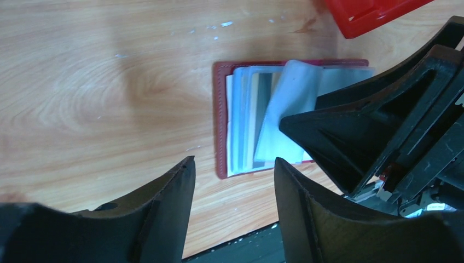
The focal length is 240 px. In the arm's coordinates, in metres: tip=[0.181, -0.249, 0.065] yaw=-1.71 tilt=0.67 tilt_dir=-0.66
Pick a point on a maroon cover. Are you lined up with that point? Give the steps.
Maroon cover: pixel (224, 68)
Where the gripper would land, going straight down: (208, 133)
Gap right in the picture ≈ 0.014 m
Gap up in the picture ≈ 0.053 m
Picture right, in the arm's axes = (cos(yaw), sin(yaw)) = (cos(-1.71), sin(-1.71)) = (-0.139, -0.990)
Picture up, in the arm's axes = (-sin(yaw), cos(yaw)) = (0.990, -0.139)
Move = gap right · picture right + gap up · picture up = 0.014 · (-0.139, -0.990) + 0.053 · (0.990, -0.139) = (0.051, -0.021) m
New position = tip + move = (0.181, -0.249) + (0.051, -0.021) = (0.232, -0.270) m
Distance to move = √(0.051² + (-0.021)²) = 0.055 m
Lined up (within 0.02 m)? 0.055 ≥ 0.02, so no
